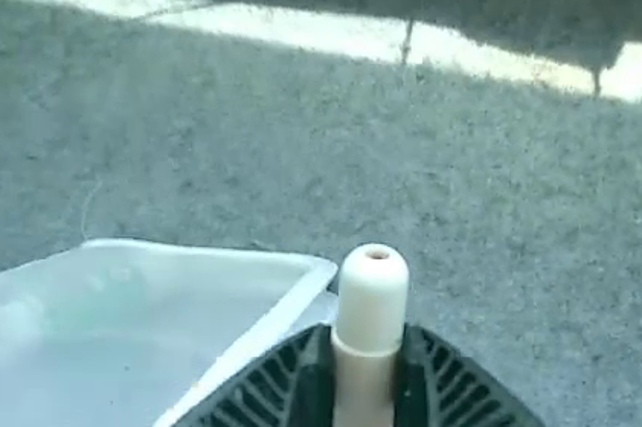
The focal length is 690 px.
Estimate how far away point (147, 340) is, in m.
0.28
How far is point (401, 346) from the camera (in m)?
0.13
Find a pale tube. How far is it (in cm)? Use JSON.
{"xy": [368, 328], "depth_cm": 12.2}
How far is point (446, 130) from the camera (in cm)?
33.1
